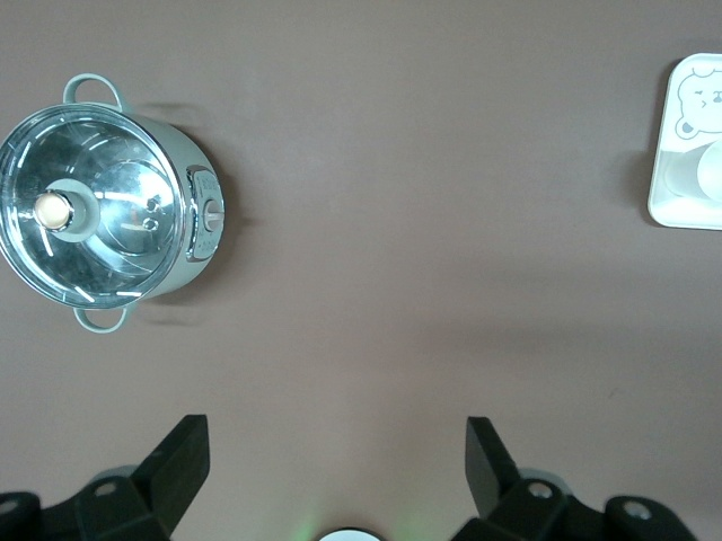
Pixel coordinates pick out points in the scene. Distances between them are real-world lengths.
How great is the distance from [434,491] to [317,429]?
20.9 cm

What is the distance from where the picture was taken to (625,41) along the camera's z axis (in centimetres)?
56.7

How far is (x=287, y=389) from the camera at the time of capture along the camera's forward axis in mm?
674

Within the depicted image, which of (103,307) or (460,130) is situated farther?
(460,130)

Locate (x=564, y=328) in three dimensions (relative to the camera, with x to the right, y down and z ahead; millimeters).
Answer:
(290, 77, 631)

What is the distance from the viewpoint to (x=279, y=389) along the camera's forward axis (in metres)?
0.675

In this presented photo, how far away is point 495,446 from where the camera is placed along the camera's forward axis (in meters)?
0.129

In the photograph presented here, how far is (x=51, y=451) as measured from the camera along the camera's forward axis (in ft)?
2.355

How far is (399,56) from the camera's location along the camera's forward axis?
1.927 feet

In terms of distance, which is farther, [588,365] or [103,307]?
[588,365]

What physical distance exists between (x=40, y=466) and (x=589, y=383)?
2.924ft

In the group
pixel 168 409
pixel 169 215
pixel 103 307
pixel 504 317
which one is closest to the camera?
pixel 103 307

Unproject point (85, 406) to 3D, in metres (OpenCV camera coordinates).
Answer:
(-0.452, 0.212, 0.701)

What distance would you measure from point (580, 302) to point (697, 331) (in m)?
0.172

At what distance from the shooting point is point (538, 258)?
61.8cm

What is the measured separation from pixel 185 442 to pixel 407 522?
0.672 metres

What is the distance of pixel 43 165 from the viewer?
53.4 cm
